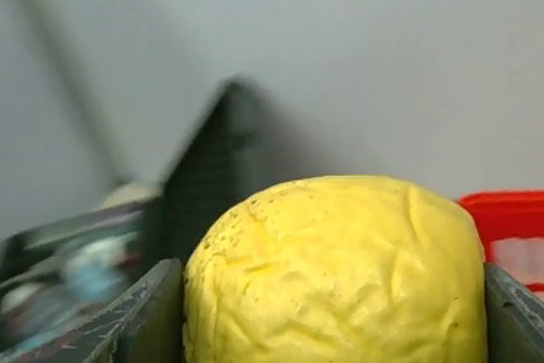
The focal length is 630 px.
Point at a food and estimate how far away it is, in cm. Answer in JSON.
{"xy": [337, 356], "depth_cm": 11.0}
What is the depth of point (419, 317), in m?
0.115
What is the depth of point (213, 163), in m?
0.726
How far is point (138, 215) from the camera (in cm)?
80.3
